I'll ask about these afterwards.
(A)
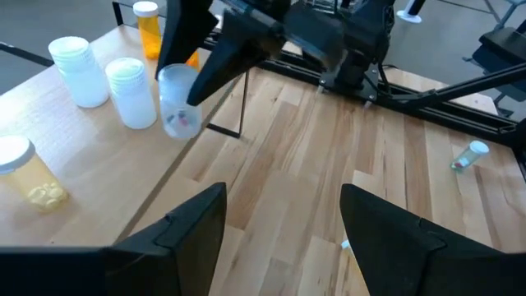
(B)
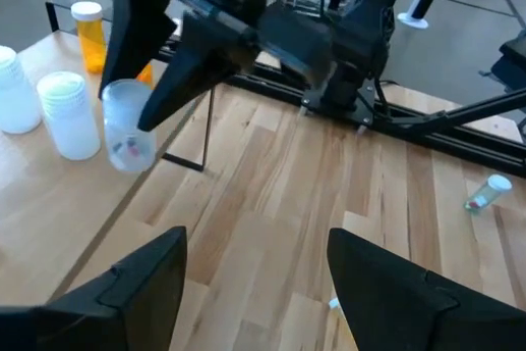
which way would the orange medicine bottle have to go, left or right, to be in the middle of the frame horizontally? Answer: Right
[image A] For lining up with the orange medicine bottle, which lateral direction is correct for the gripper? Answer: Left
